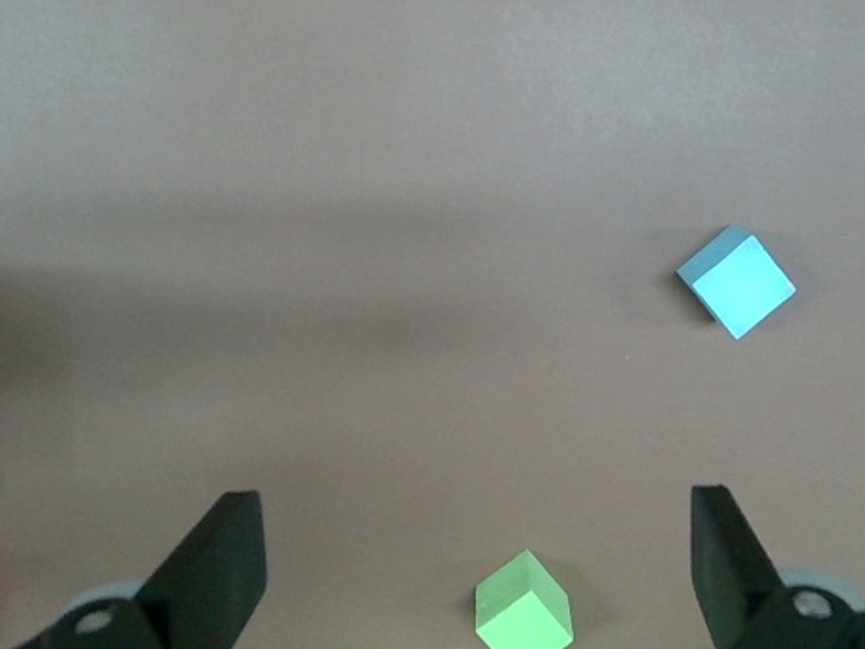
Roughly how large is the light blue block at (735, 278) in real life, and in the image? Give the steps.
Real size ≈ 7.1 cm
Edge pixels: (708, 245), (766, 315)
Size in the image = √((766 − 708)² + (315 − 245)²) = 91 px
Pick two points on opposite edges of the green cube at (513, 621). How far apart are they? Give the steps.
Real size ≈ 7.5 cm
Edge pixels: (486, 642), (558, 588)
Size in the image = √((558 − 486)² + (642 − 588)²) = 90 px
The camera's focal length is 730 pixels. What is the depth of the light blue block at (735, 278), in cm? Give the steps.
Depth = focal length × real size / size in the image = 730 × 7.1 / 91 = 57.0 cm
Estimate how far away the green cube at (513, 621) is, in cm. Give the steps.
Depth = focal length × real size / size in the image = 730 × 7.5 / 90 = 60.8 cm
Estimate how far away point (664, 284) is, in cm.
62.0
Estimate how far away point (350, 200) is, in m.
0.604
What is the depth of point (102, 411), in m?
0.626
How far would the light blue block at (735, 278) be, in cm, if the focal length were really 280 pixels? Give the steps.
Depth = focal length × real size / size in the image = 280 × 7.1 / 91 = 21.8 cm
